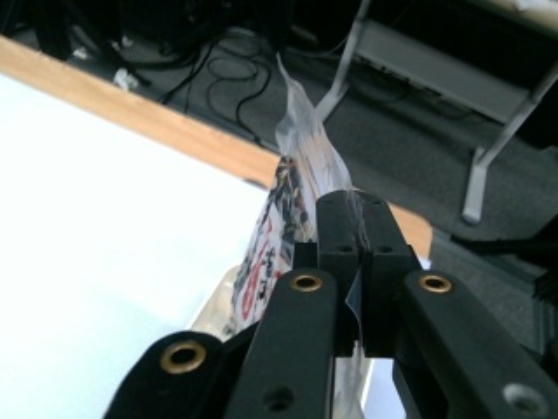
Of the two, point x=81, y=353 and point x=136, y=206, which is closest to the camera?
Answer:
point x=81, y=353
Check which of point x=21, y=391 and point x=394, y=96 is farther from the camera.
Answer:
point x=394, y=96
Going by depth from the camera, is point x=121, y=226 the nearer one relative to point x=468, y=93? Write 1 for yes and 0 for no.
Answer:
1
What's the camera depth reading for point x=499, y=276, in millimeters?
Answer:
approx. 1286 mm
